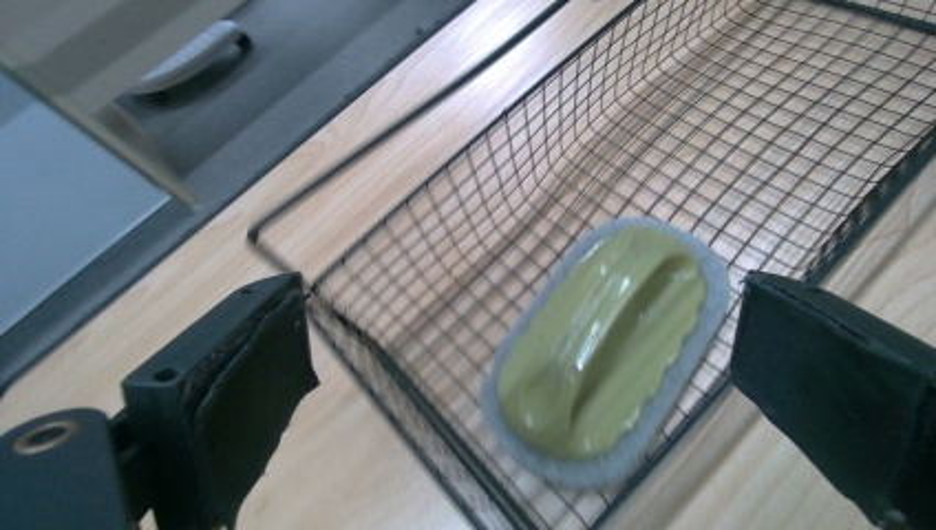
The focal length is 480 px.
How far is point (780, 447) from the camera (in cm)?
20.2
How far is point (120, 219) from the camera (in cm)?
119.7
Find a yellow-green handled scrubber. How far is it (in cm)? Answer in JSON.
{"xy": [603, 347], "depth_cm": 20.0}
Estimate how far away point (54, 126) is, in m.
1.004
